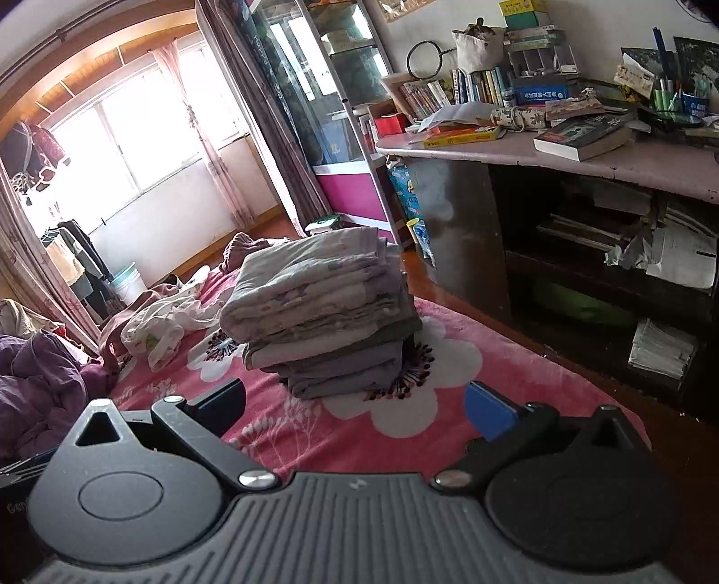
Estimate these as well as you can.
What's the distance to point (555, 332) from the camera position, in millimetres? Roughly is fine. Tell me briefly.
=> The distance from the camera to point (555, 332) is 915 millimeters.
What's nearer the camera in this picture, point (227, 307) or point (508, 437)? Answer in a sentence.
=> Of point (508, 437) and point (227, 307), the one nearer the lens is point (508, 437).
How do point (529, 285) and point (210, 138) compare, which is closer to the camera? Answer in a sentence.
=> Weighing point (529, 285) against point (210, 138) for camera distance, the nearer is point (529, 285).
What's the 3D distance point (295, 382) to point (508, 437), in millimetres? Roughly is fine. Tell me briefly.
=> The straight-line distance between point (295, 382) and point (508, 437) is 436 millimeters.
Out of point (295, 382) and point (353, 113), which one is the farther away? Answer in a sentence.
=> Of point (295, 382) and point (353, 113), the more distant from the viewpoint is point (353, 113).
